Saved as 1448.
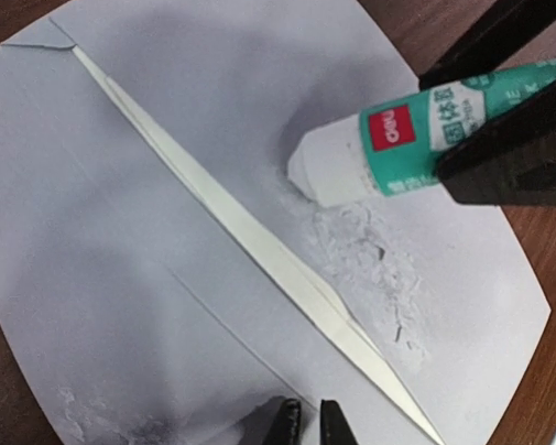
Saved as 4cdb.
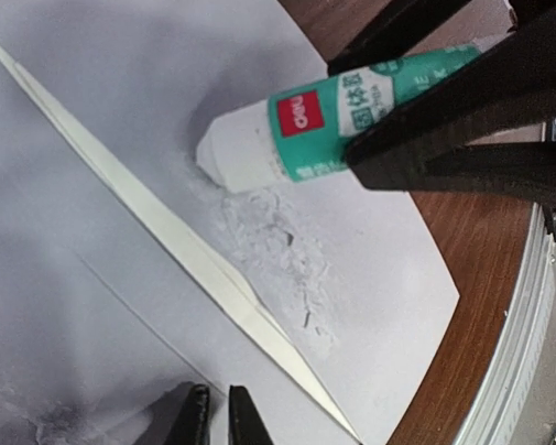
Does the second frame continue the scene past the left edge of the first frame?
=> no
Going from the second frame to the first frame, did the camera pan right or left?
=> left
